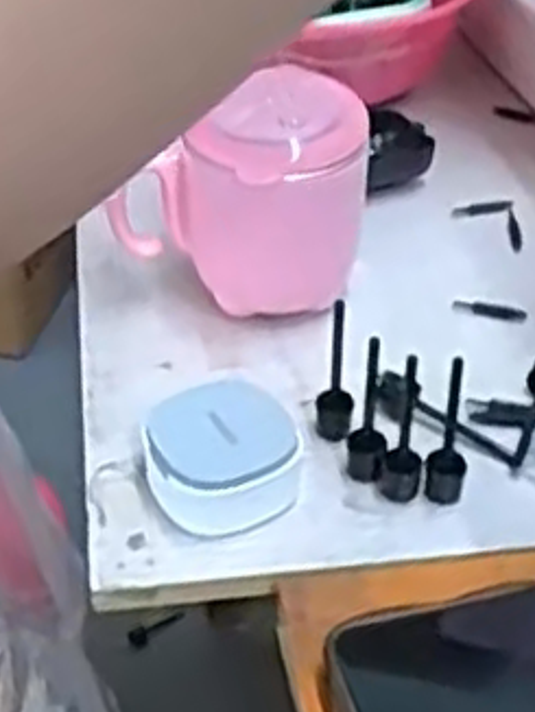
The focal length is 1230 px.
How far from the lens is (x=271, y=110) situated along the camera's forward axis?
0.501 m

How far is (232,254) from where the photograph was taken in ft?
1.722

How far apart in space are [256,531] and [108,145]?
0.254 m

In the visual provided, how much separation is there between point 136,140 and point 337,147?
283 millimetres

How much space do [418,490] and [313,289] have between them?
0.364 ft

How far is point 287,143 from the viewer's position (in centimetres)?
49.5

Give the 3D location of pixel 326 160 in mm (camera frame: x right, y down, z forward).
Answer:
(24, -80, 497)

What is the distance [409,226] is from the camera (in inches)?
24.11

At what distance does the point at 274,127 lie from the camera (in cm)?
49.9

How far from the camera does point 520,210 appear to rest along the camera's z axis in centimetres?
62.1

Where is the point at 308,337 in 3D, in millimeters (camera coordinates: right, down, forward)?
(18, -9, 540)

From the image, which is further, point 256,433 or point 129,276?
point 129,276

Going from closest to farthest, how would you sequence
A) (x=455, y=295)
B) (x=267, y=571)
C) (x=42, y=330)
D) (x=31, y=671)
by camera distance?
(x=267, y=571) → (x=455, y=295) → (x=31, y=671) → (x=42, y=330)

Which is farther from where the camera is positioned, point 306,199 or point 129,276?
point 129,276

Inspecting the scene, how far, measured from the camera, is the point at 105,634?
128.8 cm

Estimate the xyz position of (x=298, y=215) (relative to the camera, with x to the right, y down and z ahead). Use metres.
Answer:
(0.013, -0.059, 0.507)

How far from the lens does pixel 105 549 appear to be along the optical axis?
44.8cm

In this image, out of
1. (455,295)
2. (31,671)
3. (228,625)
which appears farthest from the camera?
(228,625)

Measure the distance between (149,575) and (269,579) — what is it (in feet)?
0.138

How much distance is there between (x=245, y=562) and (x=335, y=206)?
154 millimetres

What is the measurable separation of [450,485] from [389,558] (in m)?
0.038

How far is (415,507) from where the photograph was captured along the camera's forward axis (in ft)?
1.535

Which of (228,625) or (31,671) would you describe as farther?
(228,625)
